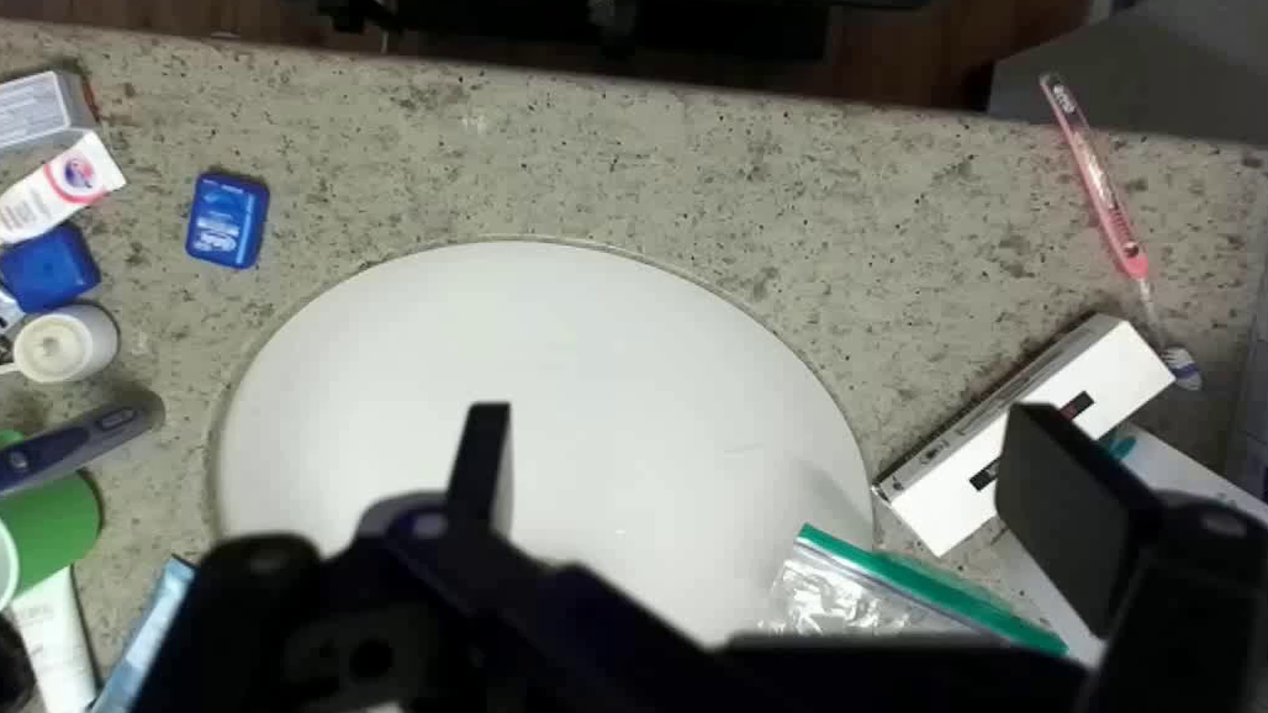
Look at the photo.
Query: To turn away from the white box at pixel (30, 111), should the wrist camera pan right or left?
A. left
B. right
Result: B. right
Query: Dragging the blue floss box at pixel (227, 197) to the left in the image: toward the centre or away from the centre?
A. away from the centre
B. toward the centre
Result: A. away from the centre
